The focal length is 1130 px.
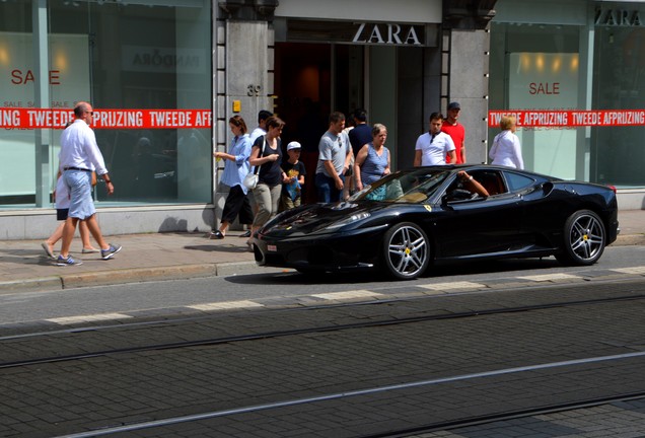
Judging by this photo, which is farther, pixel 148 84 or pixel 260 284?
pixel 148 84

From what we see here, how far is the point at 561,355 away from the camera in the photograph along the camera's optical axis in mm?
8242

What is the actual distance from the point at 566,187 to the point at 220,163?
603cm

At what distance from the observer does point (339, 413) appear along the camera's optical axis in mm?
6645

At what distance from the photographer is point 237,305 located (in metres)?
10.6

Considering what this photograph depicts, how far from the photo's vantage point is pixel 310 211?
12539mm

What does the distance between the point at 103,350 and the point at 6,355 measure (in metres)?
0.70

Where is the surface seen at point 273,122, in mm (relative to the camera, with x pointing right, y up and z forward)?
(-640, 1261, 14719)

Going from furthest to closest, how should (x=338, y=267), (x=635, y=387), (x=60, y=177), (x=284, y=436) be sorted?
(x=60, y=177), (x=338, y=267), (x=635, y=387), (x=284, y=436)

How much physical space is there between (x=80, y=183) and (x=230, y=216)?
2.89 meters

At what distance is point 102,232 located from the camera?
16406 millimetres

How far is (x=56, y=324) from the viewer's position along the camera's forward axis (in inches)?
380

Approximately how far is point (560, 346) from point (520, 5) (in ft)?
40.1

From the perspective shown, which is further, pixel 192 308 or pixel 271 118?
pixel 271 118

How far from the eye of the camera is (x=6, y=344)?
8766 millimetres

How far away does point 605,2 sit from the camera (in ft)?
66.9

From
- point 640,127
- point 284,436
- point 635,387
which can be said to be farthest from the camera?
point 640,127

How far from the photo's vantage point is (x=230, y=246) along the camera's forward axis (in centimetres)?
1529

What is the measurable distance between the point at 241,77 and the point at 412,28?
327 cm

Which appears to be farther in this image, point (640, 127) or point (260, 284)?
point (640, 127)

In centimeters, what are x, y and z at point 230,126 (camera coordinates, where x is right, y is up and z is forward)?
(-130, 131, 1602)

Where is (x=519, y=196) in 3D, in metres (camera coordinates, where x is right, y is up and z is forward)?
(2.25, 0.26, 12.87)

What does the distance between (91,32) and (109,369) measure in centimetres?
968
